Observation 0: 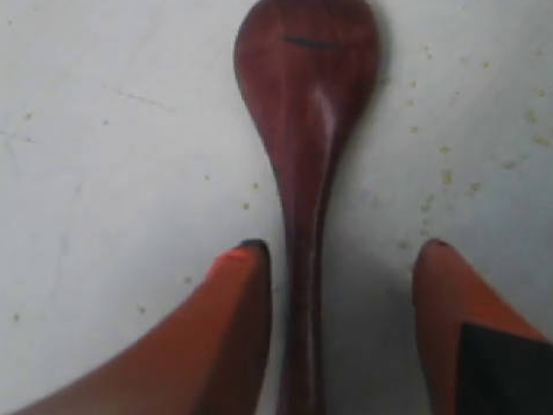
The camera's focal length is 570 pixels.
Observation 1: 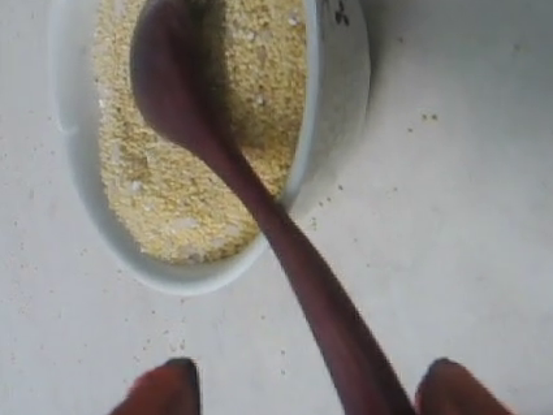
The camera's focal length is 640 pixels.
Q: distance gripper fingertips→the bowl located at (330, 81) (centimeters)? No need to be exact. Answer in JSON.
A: {"result_cm": 7}
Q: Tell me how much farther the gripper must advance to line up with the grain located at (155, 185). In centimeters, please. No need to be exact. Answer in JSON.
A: {"result_cm": 9}
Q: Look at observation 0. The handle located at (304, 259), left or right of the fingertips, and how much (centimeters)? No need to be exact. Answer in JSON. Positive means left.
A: {"left_cm": 1}
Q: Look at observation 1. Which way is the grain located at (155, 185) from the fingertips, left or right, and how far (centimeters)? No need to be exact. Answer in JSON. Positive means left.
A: {"left_cm": 5}
